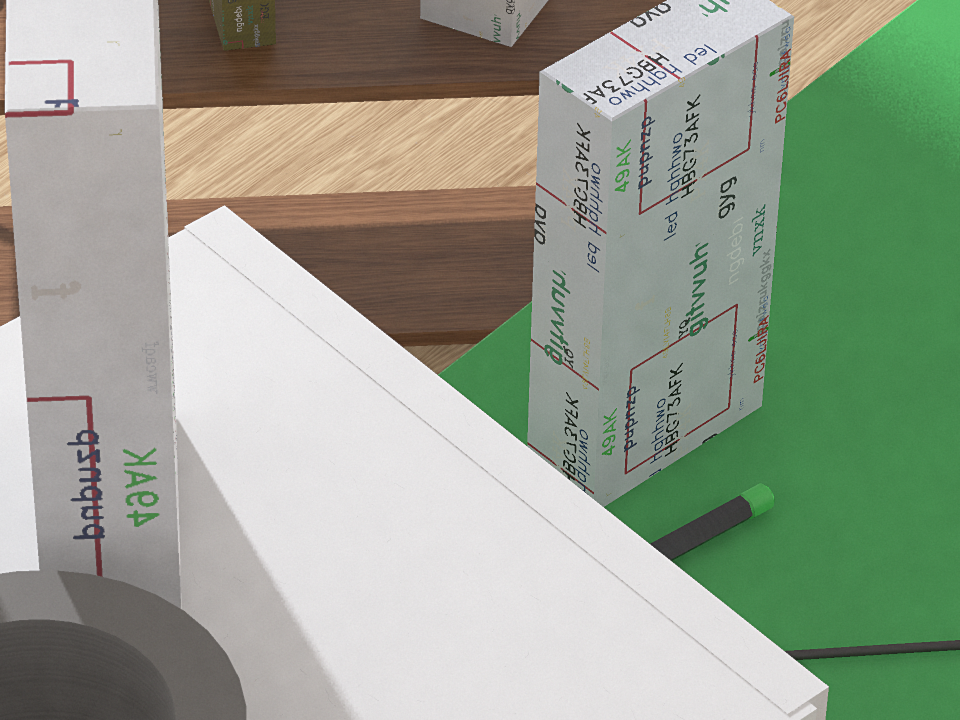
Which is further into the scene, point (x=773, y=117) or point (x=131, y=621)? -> point (x=773, y=117)
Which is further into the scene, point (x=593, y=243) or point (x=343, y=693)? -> point (x=593, y=243)
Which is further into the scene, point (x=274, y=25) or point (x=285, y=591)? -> point (x=274, y=25)
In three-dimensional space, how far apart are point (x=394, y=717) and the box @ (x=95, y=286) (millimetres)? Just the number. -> 158
